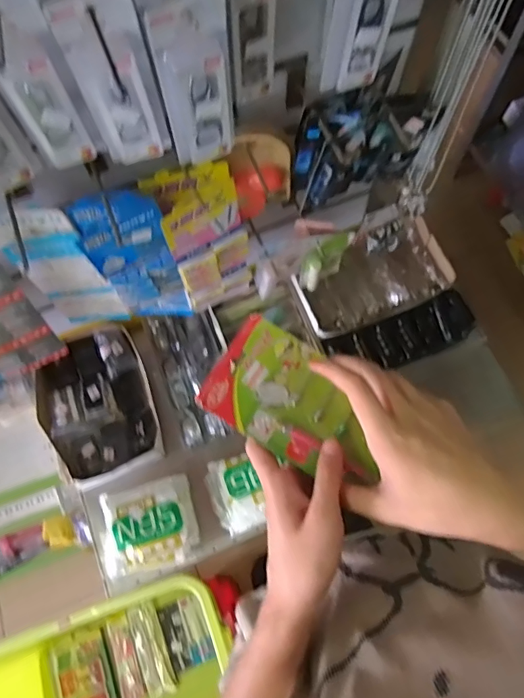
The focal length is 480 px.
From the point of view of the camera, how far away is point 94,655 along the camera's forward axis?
1109 millimetres

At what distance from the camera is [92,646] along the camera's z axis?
1115mm

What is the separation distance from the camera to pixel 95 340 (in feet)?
2.992

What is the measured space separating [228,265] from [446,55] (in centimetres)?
35.4

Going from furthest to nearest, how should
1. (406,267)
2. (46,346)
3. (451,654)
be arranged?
(406,267) > (46,346) > (451,654)

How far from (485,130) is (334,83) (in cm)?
177.9

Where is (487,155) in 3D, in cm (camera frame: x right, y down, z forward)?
(83.3, -71.5, 178.2)

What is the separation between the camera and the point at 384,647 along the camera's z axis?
0.346m

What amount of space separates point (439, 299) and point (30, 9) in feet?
2.393

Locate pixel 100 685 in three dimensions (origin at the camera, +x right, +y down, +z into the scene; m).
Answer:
(-0.371, 0.771, 1.092)

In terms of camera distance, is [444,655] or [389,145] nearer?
[444,655]

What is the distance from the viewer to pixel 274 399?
42.6cm

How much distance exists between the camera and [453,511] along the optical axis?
0.346 metres

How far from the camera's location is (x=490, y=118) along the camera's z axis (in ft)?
6.274

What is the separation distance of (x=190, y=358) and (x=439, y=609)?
0.614 metres

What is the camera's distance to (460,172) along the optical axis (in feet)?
6.403

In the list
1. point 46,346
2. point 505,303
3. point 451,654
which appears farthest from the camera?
point 505,303

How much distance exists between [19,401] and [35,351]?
0.717 ft

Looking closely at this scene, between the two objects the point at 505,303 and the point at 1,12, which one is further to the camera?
the point at 505,303

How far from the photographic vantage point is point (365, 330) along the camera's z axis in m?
0.867

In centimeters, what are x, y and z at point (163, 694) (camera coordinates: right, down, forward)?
(-22.4, 78.8, 108.7)

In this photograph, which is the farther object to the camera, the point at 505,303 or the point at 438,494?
the point at 505,303

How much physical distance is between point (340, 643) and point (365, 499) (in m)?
0.110
